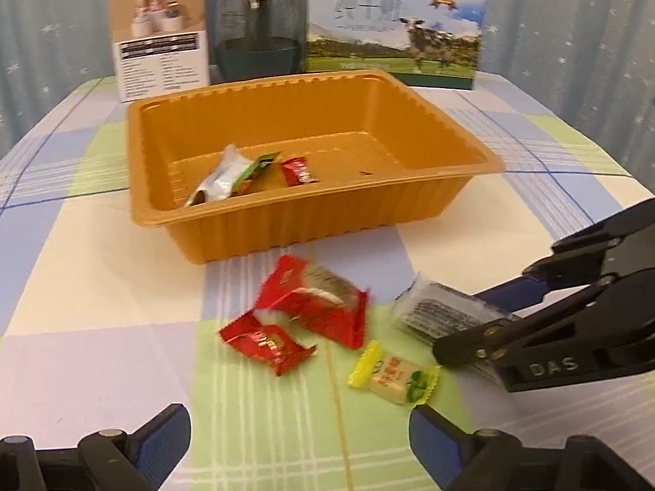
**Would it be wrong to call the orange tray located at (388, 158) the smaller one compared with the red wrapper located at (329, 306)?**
yes

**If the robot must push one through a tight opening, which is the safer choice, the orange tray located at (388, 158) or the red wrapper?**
the red wrapper

